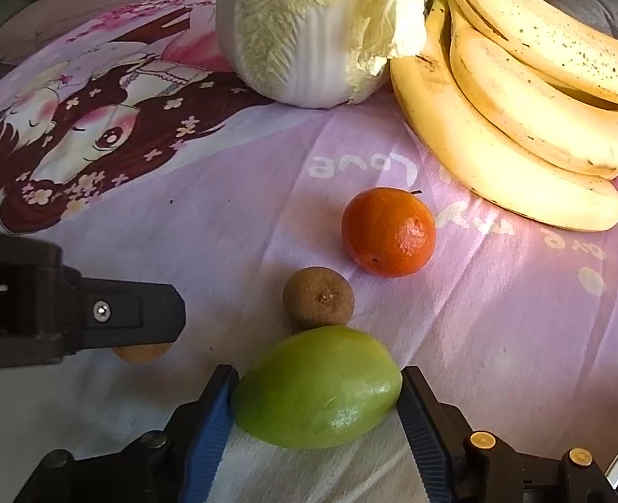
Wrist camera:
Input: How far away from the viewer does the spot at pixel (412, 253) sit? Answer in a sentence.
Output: It's roughly 12.5 cm from the lens.
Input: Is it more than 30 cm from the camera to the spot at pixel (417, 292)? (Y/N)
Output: N.
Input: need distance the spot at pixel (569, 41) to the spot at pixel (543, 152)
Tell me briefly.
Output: Roughly 6.2 cm in a straight line.
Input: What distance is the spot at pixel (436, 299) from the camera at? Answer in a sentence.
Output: It's about 13.6 cm away.
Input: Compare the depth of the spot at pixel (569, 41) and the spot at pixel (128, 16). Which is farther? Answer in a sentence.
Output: The spot at pixel (128, 16) is the farther one.
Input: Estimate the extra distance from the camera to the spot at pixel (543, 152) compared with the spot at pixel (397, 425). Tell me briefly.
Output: 3.2 cm, approximately.
